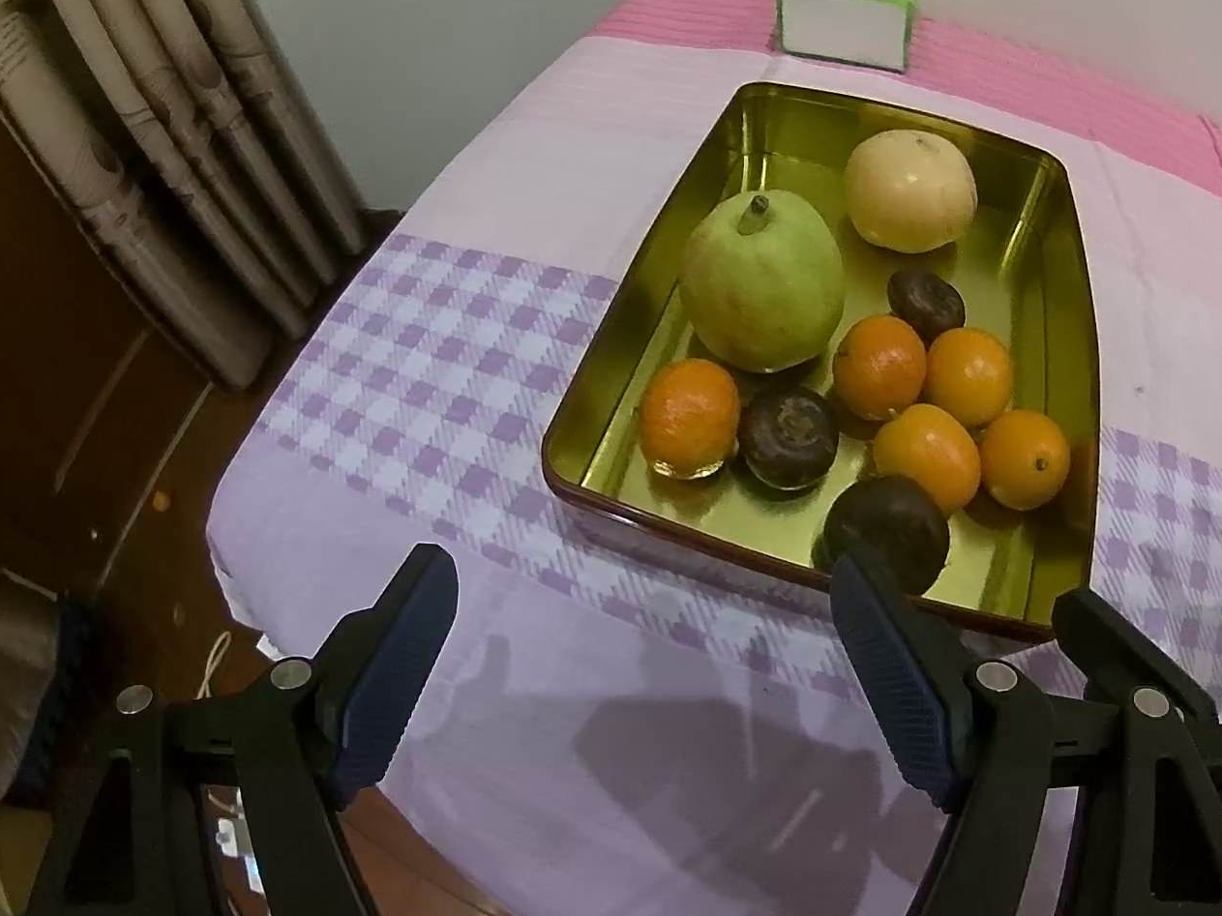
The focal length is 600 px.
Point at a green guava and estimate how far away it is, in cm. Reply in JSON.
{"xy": [764, 260], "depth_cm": 19.3}
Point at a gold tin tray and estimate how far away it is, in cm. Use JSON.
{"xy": [1017, 269], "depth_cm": 25.3}
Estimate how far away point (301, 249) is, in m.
0.939
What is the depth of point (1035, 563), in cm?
17.9
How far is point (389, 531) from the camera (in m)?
0.223
